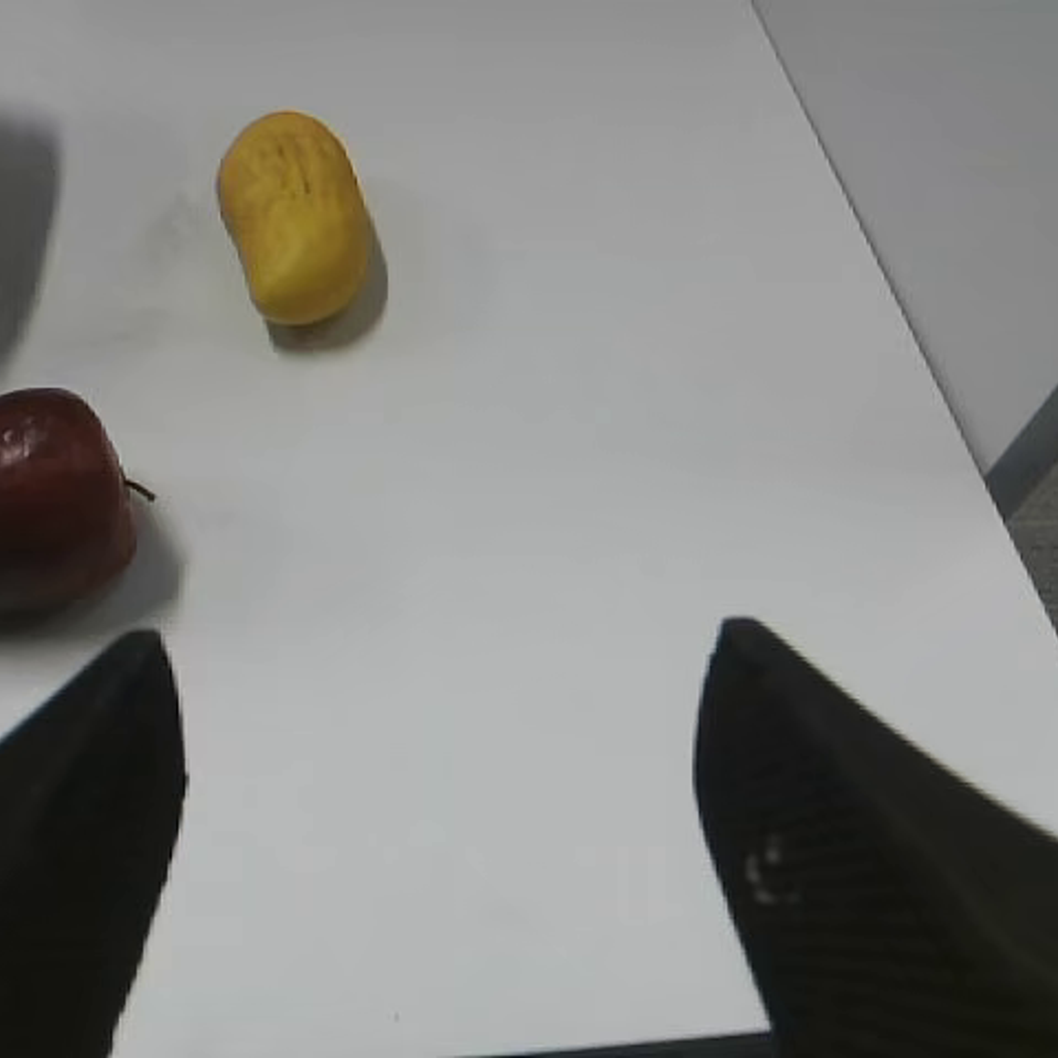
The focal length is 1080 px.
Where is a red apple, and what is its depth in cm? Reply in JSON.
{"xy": [3, 505], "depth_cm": 35.3}
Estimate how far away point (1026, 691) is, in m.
0.382
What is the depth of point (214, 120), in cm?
59.6
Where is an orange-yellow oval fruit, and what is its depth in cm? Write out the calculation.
Position in the image: (296, 214)
Endpoints: (233, 241), (359, 194)
Size in the image = sqrt((359 - 233)^2 + (241 - 194)^2) = 134 px
Actual size ≈ 6.0 cm
Distance = focal length * actual size / size in the image = 1080 * 6.0 / 134 = 48.4 cm
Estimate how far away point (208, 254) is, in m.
0.527
